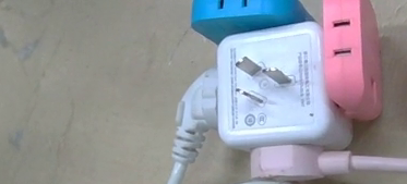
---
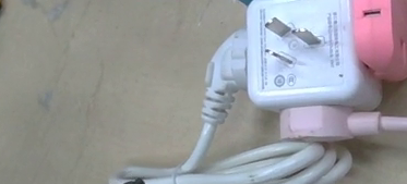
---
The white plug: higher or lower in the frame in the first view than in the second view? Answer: Lower
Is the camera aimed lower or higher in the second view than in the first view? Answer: Lower
